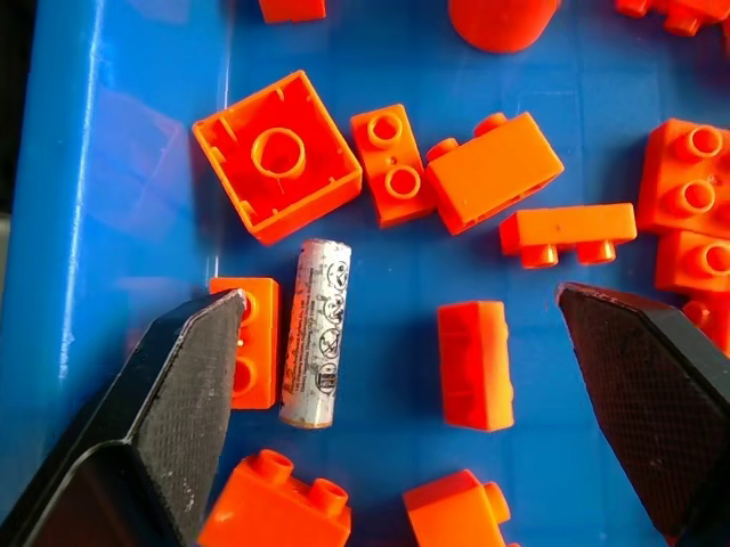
The distance from the camera to the orange brick @ 246,341 comes out to 4.3 in.
The distance between the lens and the batteries @ 315,332 is 4.4 in.
The camera sees the surface at 680,287 at a depth of 4.8 in.
By my estimate, the surface at 116,168 is 3.4 in from the camera.
Between the surface at 222,305 and the surface at 680,287, the distance is 4.7 in.
The distance from the camera to the surface at 222,305 comes out to 3.5 in.
Looking through the camera, the surface at 444,132 is about 5.3 in away.
Along the camera's viewing axis, the surface at 253,471 is 4.3 in out.
